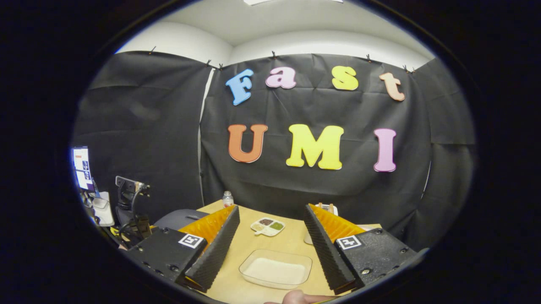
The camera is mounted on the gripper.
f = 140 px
| sensor-to-spot at [219, 151] distance | 936 millimeters. |
| the spot at [250, 240] z distance from camera | 495 millimeters. |
| spatial distance the spot at [265, 117] to the spot at [342, 183] | 712 millimeters. |
